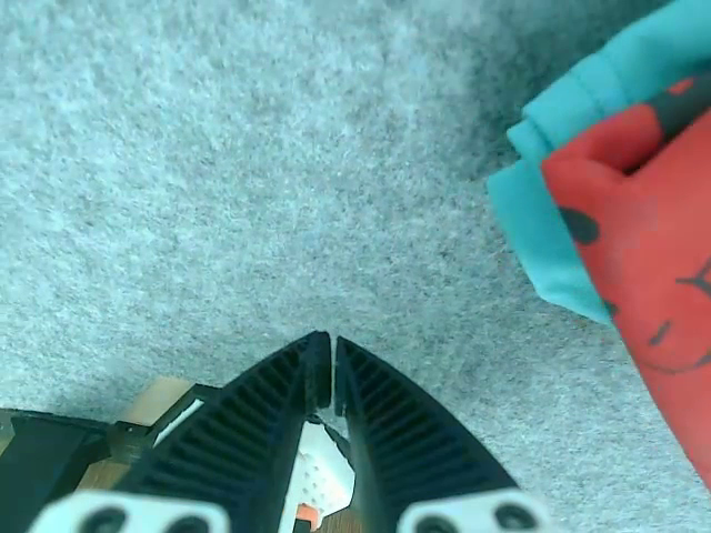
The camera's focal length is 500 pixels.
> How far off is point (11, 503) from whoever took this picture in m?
Approx. 0.248 m.
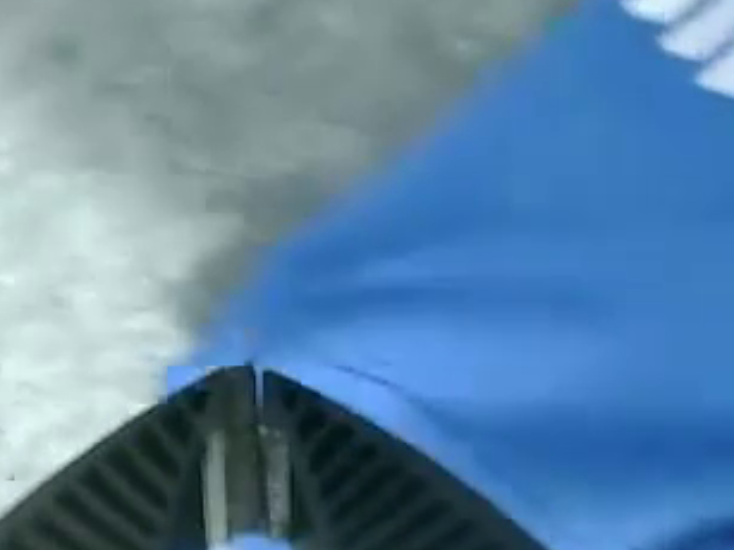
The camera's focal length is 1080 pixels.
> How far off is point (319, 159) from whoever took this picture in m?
Approx. 0.139 m.
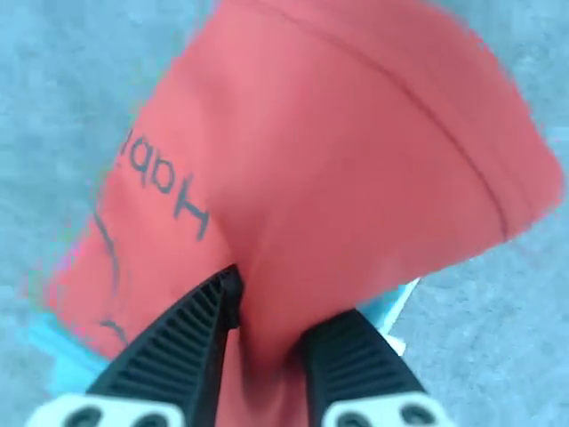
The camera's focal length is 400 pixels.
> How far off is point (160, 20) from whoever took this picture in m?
Approx. 0.203 m.
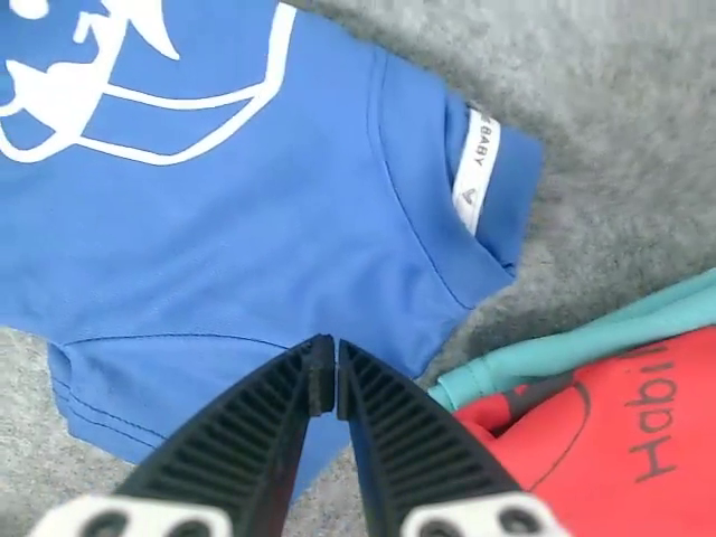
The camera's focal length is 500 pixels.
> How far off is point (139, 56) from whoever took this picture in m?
Approx. 0.164 m.
